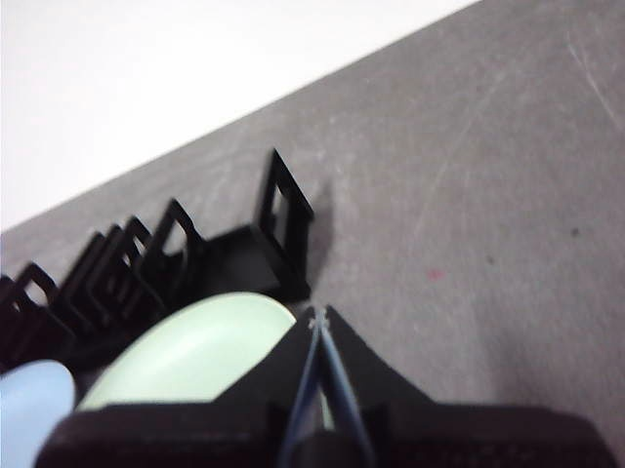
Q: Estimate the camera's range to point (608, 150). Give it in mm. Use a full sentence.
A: Measured from the camera, point (608, 150) is 315 mm away.
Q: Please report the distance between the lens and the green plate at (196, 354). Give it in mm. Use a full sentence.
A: The distance from the camera to the green plate at (196, 354) is 331 mm.
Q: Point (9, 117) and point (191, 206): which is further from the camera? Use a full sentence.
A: Of point (9, 117) and point (191, 206), the camera is farther from point (9, 117).
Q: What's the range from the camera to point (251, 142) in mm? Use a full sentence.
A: Point (251, 142) is at a depth of 664 mm.
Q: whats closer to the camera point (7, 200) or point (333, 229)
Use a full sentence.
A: Of point (7, 200) and point (333, 229), the one in front from the camera's view is point (333, 229).
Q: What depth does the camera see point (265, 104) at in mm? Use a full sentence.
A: The distance between the lens and point (265, 104) is 777 mm.
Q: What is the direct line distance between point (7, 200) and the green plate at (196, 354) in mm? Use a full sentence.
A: distance from point (7, 200) to the green plate at (196, 354) is roughly 806 mm
